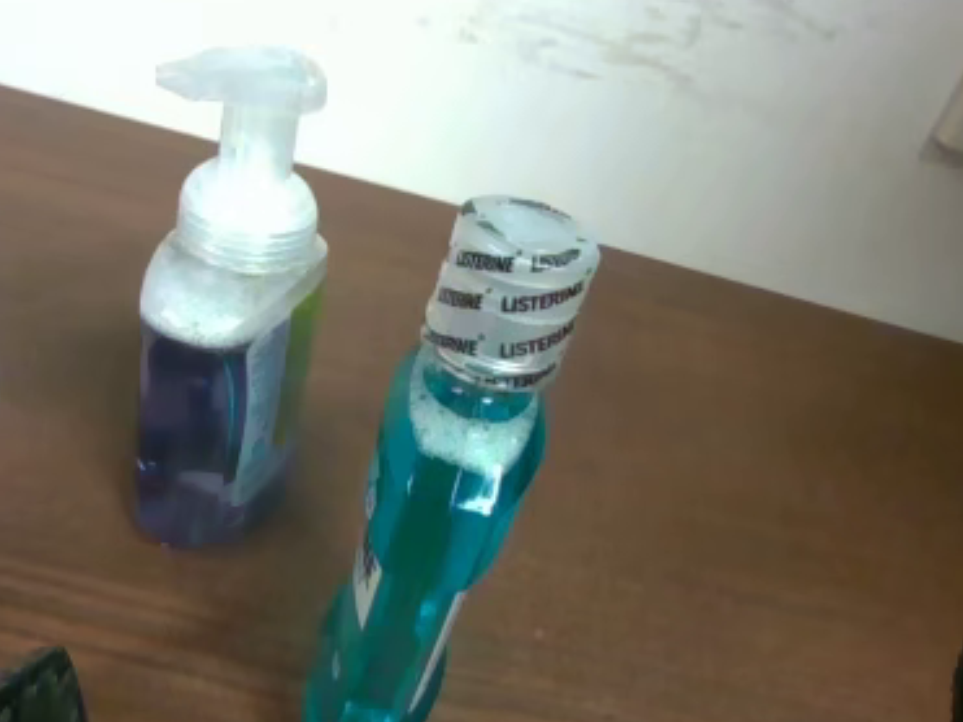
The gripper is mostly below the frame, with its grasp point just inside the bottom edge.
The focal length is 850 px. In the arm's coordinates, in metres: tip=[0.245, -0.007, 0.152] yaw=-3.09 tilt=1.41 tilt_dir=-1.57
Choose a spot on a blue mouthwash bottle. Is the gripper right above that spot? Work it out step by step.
Blue mouthwash bottle: pixel (460, 435)
Where the gripper would land: below the picture
Offset right in the picture ≈ 0.002 m
Offset up in the picture ≈ 0.087 m
Picture right, in the arm's axes = (cos(yaw), sin(yaw)) = (cos(-3.09), sin(-3.09)) = (-0.999, -0.052)
Picture up, in the arm's axes = (-sin(yaw), cos(yaw)) = (0.052, -0.999)
Move = offset right × picture right + offset up × picture up = 0.002 × (-0.999, -0.052) + 0.087 × (0.052, -0.999) = (0.003, -0.087) m
Target = tip + move = (0.245, -0.007) + (0.003, -0.087) = (0.248, -0.094) m
Length of the move = √(0.003² + (-0.087)²) = 0.087 m
Lined up (within 0.02 m)? 0.087 ≥ 0.02, so no
